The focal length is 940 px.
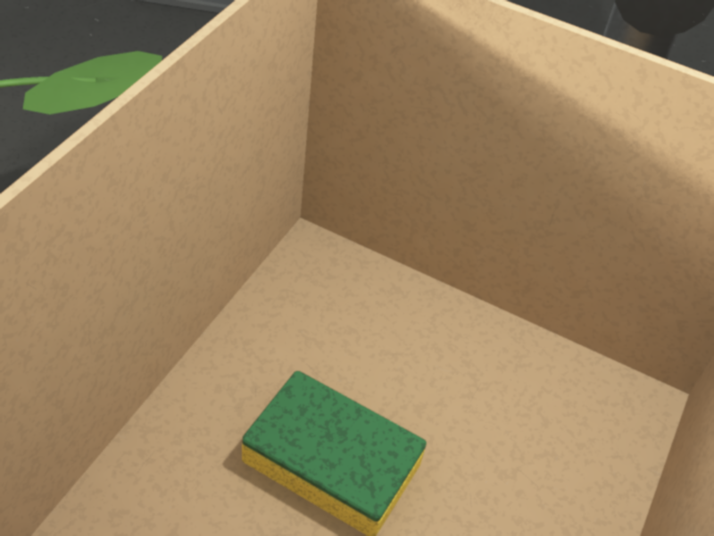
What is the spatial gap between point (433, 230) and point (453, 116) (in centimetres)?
9.5

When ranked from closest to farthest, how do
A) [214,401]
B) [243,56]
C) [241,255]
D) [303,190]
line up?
[243,56] → [214,401] → [241,255] → [303,190]

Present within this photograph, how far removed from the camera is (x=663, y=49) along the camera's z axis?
678mm

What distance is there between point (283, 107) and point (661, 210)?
0.747ft

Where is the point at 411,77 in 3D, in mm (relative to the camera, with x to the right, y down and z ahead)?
(32, -111, 550)

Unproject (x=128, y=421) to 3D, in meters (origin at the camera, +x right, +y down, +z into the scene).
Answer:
(-0.134, 0.090, 0.554)

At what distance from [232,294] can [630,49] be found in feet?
0.96

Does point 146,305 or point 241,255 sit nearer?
point 146,305

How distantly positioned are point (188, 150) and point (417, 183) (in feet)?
0.57

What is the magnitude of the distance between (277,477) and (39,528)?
0.13 m

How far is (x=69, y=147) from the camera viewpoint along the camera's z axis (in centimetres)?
38.8

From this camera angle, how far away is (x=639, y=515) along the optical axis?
0.55 meters

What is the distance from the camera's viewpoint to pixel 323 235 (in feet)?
2.20

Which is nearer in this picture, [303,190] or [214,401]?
[214,401]

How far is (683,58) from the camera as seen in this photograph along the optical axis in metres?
0.87

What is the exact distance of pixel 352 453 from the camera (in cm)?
52.5

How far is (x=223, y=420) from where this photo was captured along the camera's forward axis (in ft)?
1.84

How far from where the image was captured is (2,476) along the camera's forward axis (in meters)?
0.45

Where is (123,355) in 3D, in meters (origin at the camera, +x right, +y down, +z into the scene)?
(-0.127, 0.048, 0.512)

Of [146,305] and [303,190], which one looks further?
[303,190]

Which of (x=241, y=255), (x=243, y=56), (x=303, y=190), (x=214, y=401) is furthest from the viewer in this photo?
(x=303, y=190)

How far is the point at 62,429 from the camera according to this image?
0.48 meters

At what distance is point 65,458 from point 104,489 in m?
0.04
